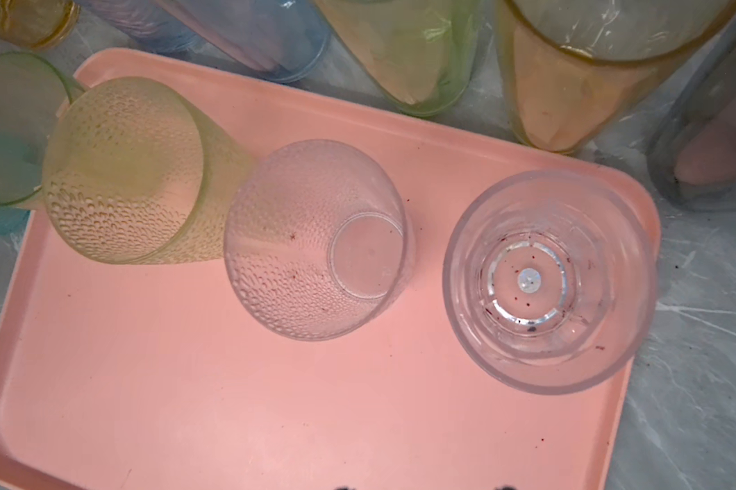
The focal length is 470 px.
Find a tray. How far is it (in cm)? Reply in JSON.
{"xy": [181, 425], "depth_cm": 29.2}
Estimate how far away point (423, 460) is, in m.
0.275
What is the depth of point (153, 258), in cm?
20.3
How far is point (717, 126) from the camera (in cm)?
18.0
